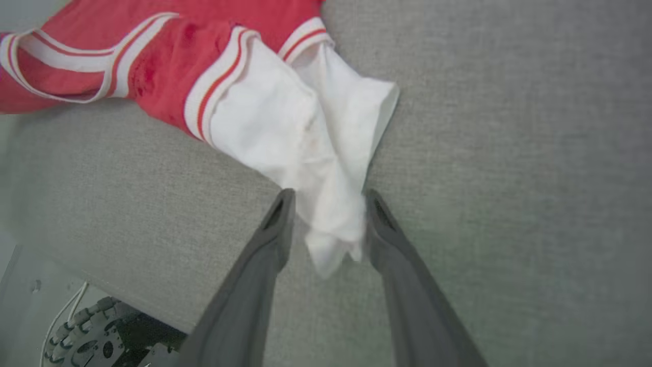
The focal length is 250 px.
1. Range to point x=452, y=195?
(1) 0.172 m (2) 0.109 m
(2)
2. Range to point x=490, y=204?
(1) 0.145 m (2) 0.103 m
(2)
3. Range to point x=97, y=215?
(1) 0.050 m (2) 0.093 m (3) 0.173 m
(3)
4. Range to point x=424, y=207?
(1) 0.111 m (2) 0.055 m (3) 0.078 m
(1)
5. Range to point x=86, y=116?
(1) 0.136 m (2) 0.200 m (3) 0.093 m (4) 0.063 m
(2)
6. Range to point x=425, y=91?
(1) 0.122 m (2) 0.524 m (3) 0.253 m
(1)
